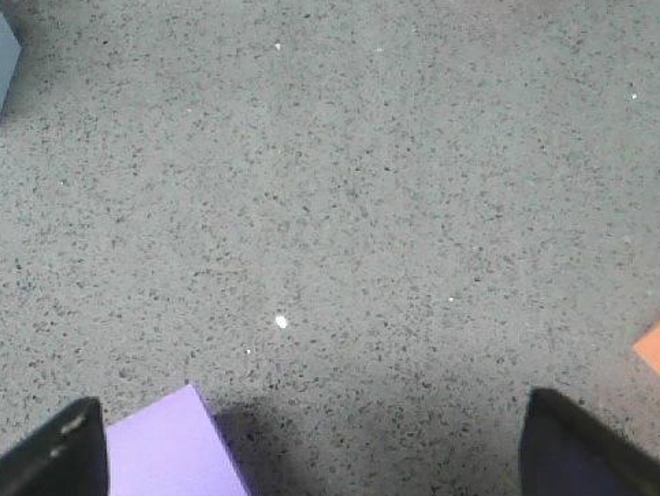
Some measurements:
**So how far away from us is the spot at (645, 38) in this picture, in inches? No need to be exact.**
16in

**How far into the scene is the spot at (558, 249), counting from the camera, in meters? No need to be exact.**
0.34m

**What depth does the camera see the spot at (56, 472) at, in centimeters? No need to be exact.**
9cm

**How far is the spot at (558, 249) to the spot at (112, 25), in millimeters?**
281mm

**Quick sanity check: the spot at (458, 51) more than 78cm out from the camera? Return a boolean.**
False

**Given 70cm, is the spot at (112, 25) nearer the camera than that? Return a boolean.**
True

